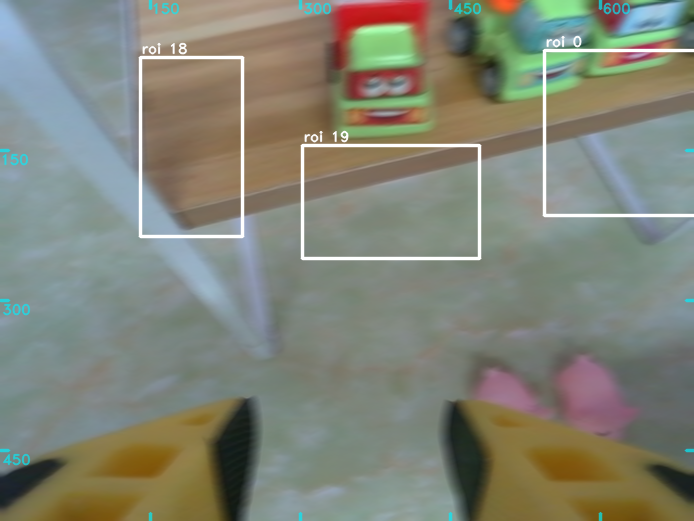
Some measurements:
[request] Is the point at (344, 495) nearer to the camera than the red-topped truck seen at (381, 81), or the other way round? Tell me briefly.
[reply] the red-topped truck seen at (381, 81)
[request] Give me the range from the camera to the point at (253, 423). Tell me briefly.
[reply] 9.3 cm or so.
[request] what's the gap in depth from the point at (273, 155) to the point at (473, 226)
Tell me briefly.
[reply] Just about 17.1 cm.
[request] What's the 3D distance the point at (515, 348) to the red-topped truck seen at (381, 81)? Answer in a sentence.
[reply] The distance is about 20.8 cm.
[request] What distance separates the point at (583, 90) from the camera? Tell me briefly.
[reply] 14.5 cm from the camera.
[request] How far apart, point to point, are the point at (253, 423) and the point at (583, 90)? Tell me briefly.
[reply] Roughly 14.8 cm.
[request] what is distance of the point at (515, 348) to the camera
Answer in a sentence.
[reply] It's roughly 27.1 cm from the lens.
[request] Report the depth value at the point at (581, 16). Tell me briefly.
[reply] About 12.6 cm.
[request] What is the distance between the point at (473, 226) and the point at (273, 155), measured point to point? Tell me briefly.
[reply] Around 20.7 cm.
